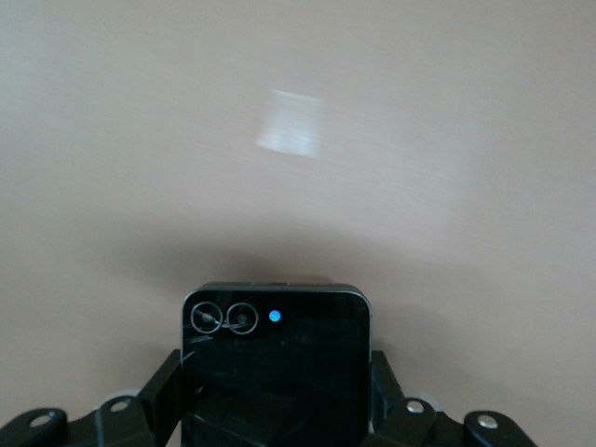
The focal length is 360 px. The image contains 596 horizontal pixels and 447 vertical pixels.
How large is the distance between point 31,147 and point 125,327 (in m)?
0.106

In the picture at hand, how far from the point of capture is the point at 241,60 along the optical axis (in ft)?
0.593

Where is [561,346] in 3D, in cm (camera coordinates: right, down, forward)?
(13.4, 6.1, 18.4)

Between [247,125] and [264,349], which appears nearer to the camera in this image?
[264,349]

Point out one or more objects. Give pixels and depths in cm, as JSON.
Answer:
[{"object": "black phone", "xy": [277, 368], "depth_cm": 13.3}]

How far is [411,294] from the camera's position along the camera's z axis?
0.185m

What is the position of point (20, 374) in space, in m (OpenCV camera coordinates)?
(-0.151, 0.079, 0.192)

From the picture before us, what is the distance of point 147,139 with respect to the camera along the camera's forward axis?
18.4 cm

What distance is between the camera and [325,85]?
0.591ft

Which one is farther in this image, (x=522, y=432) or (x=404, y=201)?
(x=404, y=201)

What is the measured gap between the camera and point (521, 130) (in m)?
0.178

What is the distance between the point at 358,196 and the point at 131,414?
0.132 meters

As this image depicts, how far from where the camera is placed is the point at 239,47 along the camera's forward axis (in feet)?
0.591

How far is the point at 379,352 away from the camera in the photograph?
0.149 metres

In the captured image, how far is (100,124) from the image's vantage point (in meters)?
0.185

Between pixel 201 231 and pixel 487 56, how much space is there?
168 mm

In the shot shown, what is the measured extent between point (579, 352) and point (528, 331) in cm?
2.8

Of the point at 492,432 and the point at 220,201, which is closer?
the point at 492,432
